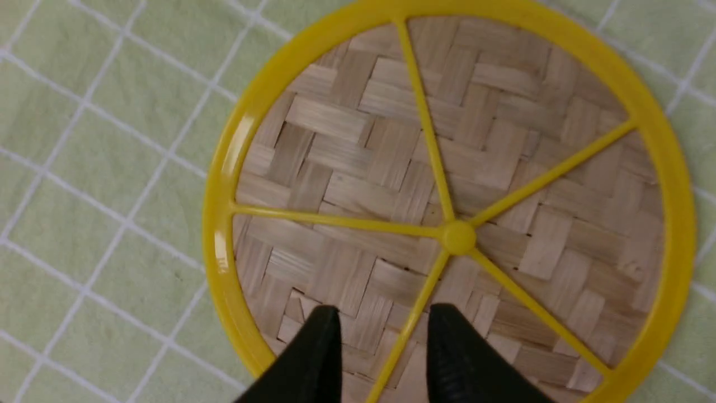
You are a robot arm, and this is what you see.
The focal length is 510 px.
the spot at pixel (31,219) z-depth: 9.1 inches
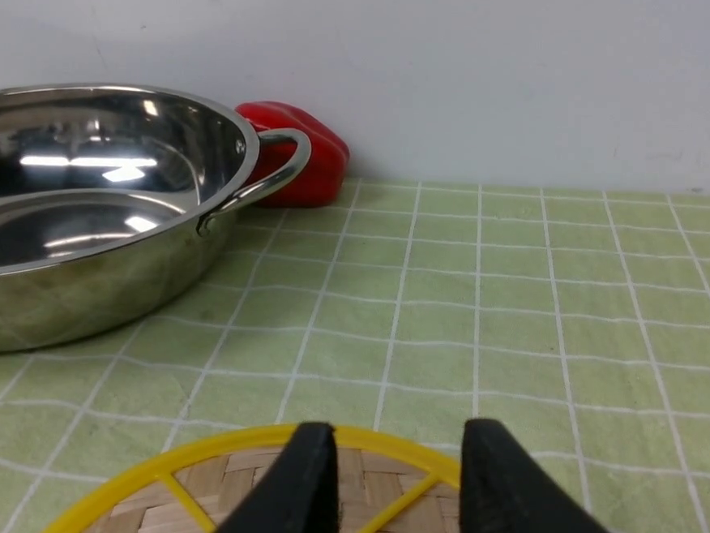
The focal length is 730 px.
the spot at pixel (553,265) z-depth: 17.4 inches
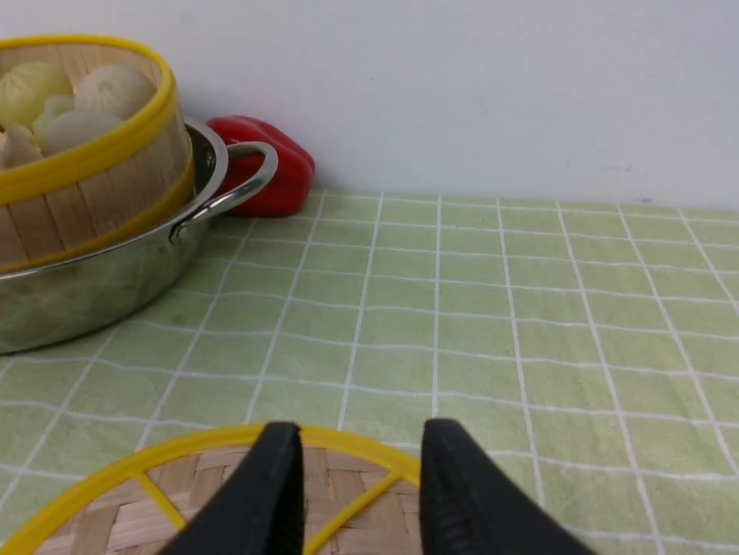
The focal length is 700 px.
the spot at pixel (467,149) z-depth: 20.7 inches
